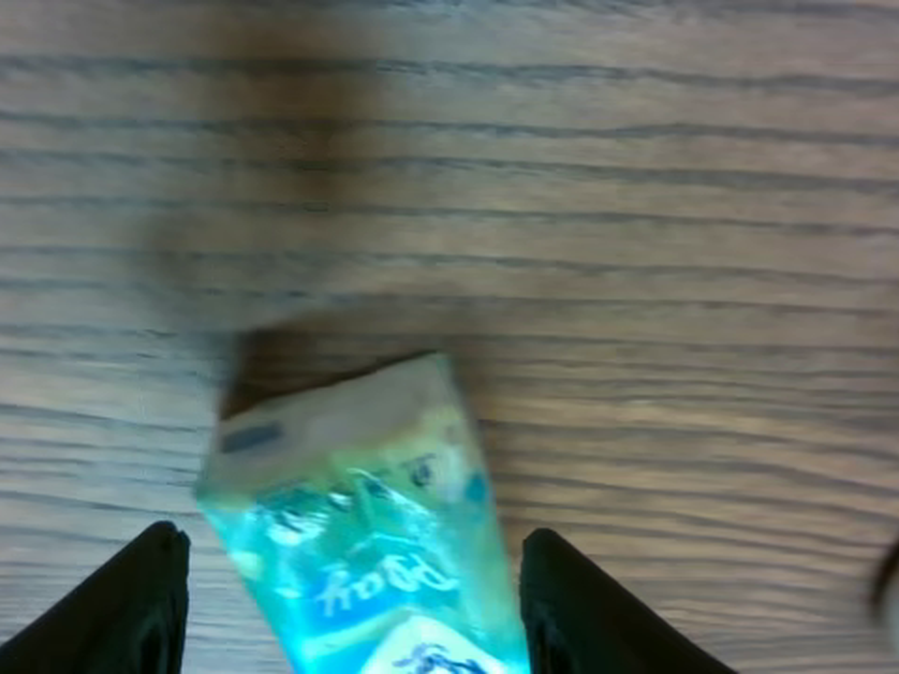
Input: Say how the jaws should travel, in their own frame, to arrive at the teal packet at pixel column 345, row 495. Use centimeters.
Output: 0.4 centimetres left; 0.4 centimetres up; 0.9 centimetres forward
